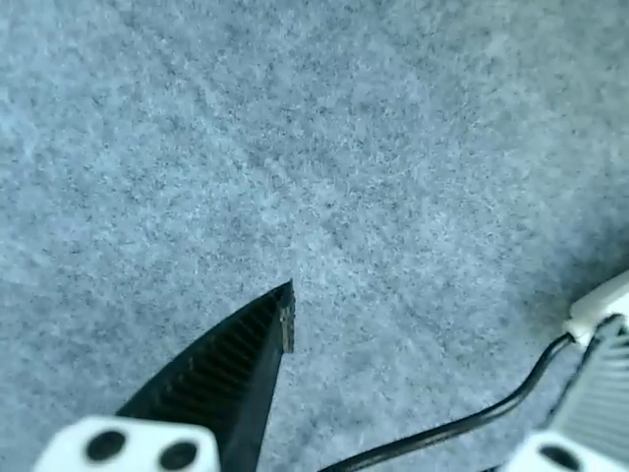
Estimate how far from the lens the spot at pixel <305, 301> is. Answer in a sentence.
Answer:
From the lens, the spot at pixel <305, 301> is about 6.0 inches away.
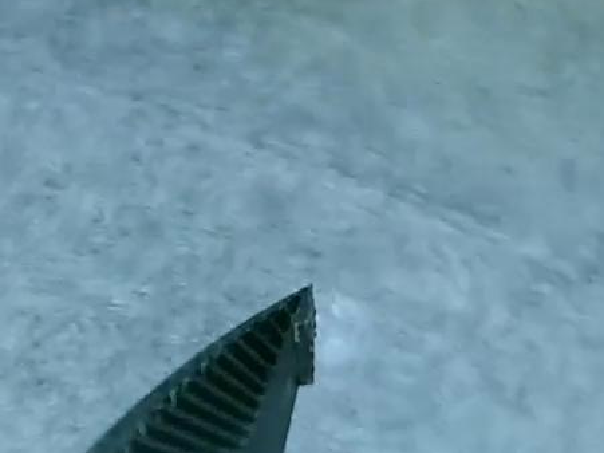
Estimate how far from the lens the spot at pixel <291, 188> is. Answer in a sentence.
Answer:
From the lens, the spot at pixel <291, 188> is about 9.7 inches away.
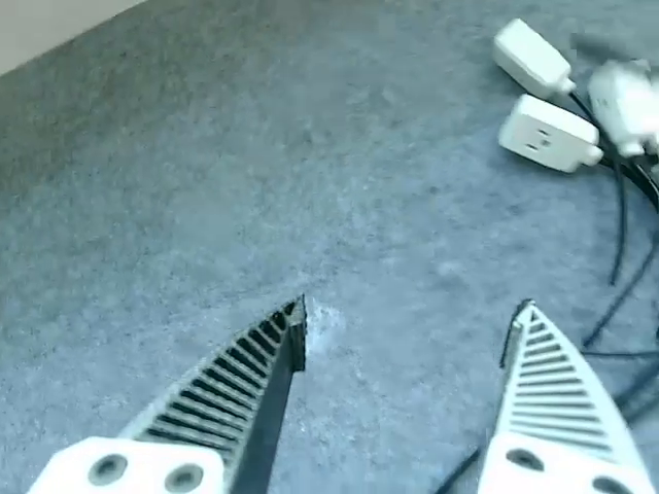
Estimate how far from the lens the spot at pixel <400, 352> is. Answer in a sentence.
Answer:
From the lens, the spot at pixel <400, 352> is about 12.3 inches away.
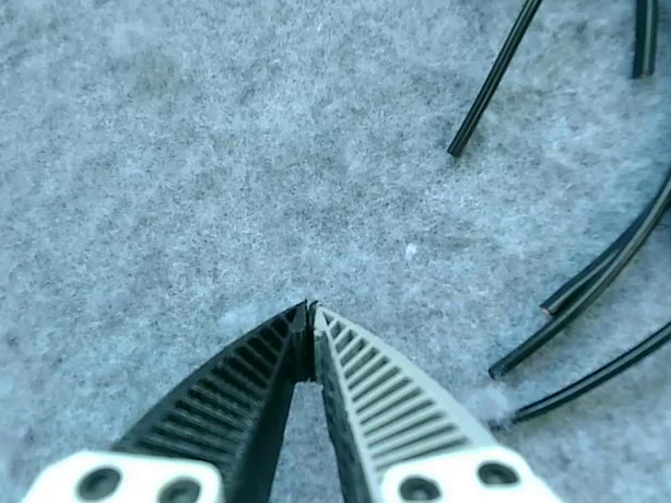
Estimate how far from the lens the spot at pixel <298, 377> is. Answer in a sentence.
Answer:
From the lens, the spot at pixel <298, 377> is about 4.9 inches away.
